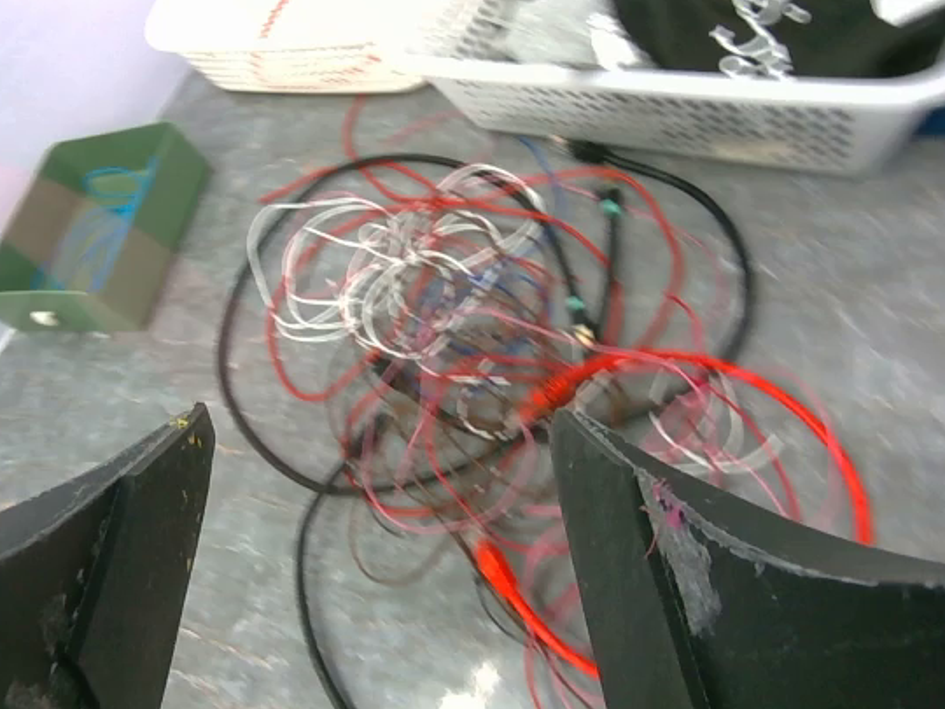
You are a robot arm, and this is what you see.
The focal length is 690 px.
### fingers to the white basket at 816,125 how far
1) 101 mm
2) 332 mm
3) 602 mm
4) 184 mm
2) 332 mm

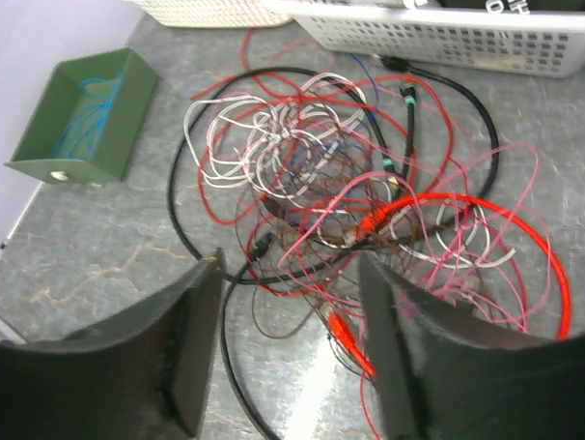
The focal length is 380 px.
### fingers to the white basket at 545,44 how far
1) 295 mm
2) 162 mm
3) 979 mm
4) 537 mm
1) 295 mm

